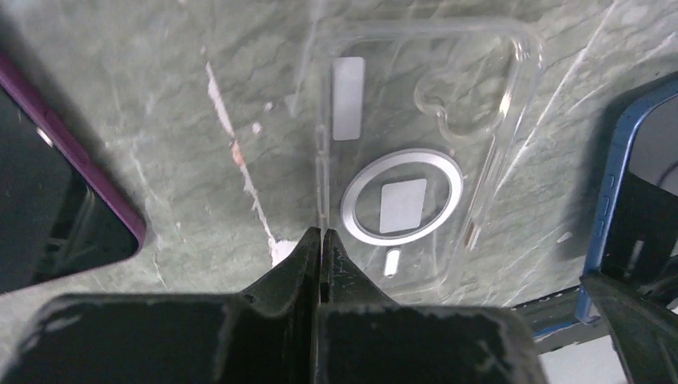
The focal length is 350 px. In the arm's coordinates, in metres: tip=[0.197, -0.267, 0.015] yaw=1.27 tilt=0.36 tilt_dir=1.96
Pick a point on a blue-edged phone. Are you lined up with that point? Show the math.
Blue-edged phone: pixel (632, 246)
Going straight down, the gripper lands at: (320, 224)
Offset right in the picture: about 0.160 m
Offset up in the picture: about -0.027 m
Picture right, in the arm's axes = (cos(yaw), sin(yaw)) = (cos(1.27), sin(1.27)) = (0.296, 0.955)
Picture up, in the arm's axes = (-sin(yaw), cos(yaw)) = (-0.955, 0.296)
Move = offset right * picture right + offset up * picture up = 0.160 * (0.296, 0.955) + (-0.027) * (-0.955, 0.296) = (0.073, 0.145) m
New position = tip + move = (0.197, -0.267) + (0.073, 0.145) = (0.270, -0.122) m
Distance to move = sqrt(0.073^2 + 0.145^2) = 0.162 m
Lined up (within 0.02 m)? 0.162 >= 0.02, so no
